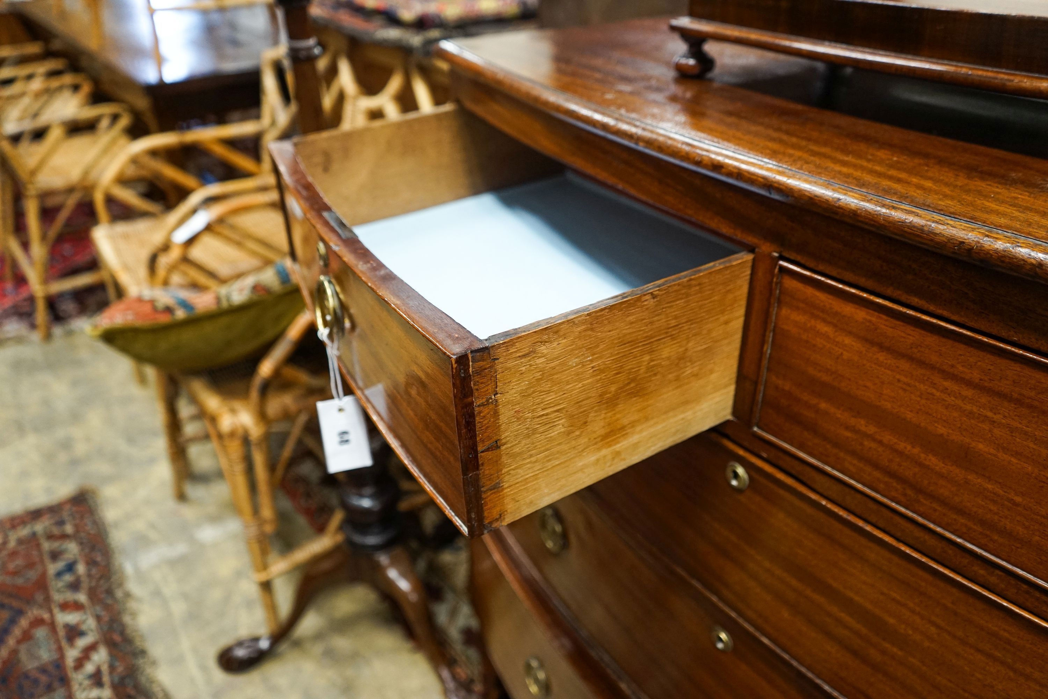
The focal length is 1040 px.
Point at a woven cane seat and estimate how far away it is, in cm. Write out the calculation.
Location: (202, 253)
Edge pixels: (100, 257), (286, 238)
Size in the image = sqrt((286 - 100)^2 + (257 - 238)^2) = 187 px
True size ≈ 35.3 cm
Depth = focal length * true size / size in the image = 1040 * 35.3 / 187 = 196.3 cm
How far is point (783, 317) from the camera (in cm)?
95.3
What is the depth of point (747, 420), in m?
1.005
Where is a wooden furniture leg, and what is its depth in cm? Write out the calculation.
Location: (249, 519)
Edge pixels: (210, 420), (277, 630)
Size in the image = sqrt((277 - 210)^2 + (630 - 420)^2) = 220 px
True size ≈ 34.8 cm
Depth = focal length * true size / size in the image = 1040 * 34.8 / 220 = 164.5 cm
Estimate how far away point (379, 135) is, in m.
1.199
